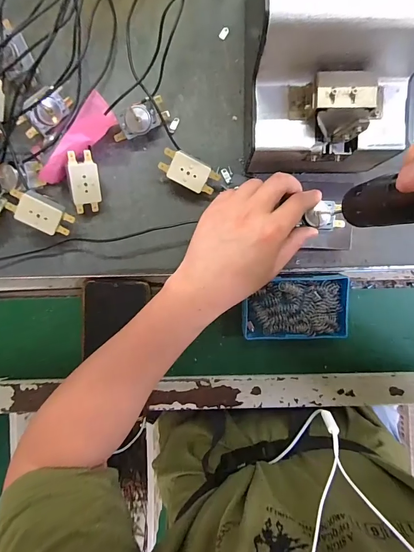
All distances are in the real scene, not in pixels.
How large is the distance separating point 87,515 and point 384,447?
1.225ft

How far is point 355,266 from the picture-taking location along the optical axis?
0.368m

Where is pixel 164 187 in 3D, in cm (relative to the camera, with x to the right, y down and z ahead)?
(-4.5, -9.5, 36.1)

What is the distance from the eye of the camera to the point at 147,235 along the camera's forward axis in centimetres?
36.4

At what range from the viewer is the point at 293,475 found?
1.102ft

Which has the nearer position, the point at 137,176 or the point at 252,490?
the point at 252,490

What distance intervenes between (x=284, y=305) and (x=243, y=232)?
136 mm

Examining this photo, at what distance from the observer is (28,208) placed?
31.9cm

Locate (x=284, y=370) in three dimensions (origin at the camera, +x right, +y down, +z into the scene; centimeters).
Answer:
(9.2, 11.3, 40.4)

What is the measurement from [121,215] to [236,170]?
132 mm

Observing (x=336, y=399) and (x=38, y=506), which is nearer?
(x=38, y=506)

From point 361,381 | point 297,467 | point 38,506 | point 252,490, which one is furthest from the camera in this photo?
point 361,381

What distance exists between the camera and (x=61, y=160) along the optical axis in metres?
0.324

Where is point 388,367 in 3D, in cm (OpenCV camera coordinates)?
(21.2, 10.7, 39.5)

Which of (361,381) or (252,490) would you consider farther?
(361,381)

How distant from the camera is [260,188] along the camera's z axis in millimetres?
292

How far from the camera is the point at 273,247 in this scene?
11.13 inches

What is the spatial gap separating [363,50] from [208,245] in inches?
7.38

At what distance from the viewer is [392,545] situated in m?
0.261

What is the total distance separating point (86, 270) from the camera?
0.366 meters

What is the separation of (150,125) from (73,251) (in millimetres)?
154

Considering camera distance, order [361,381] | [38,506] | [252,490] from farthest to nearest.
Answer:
1. [361,381]
2. [252,490]
3. [38,506]

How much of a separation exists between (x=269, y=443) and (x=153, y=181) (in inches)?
12.96
